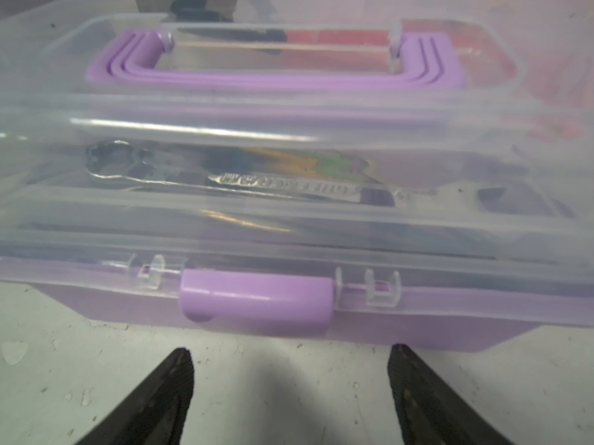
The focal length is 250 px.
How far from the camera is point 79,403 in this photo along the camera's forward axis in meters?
0.127

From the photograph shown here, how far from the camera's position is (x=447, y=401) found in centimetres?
6.8

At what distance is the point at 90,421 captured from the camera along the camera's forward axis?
0.123 metres

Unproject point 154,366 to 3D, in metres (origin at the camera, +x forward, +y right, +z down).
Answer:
(0.137, -0.080, 0.075)

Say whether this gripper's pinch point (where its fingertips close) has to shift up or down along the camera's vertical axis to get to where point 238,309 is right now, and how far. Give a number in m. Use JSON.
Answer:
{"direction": "up", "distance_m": 0.023}

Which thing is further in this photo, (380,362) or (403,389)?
(380,362)

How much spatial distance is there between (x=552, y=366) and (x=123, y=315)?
0.244 metres

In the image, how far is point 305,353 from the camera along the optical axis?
0.474ft

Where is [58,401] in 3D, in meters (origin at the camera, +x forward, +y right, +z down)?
(0.127, -0.125, 0.088)

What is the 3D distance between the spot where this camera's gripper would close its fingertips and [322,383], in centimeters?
5.3

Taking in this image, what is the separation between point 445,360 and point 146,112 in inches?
7.23

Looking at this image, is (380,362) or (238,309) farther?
(380,362)

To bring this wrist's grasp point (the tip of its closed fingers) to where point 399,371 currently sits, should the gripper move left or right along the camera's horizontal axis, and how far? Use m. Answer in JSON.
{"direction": "right", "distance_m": 0.039}

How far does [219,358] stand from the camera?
0.462 feet

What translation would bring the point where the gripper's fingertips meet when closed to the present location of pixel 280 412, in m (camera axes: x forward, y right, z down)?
(0.032, -0.006, 0.040)

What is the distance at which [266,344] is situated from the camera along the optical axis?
146 mm

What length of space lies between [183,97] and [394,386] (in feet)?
0.404

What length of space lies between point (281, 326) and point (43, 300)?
176 millimetres

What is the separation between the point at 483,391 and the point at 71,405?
21.6cm

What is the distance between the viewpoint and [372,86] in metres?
0.081

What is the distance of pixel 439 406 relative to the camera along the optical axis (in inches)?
2.66

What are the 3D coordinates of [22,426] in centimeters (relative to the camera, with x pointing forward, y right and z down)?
(12.0, -13.7, 9.5)

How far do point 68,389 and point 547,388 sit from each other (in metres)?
0.257

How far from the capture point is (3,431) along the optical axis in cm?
11.9

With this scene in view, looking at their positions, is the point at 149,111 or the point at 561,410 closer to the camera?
the point at 149,111
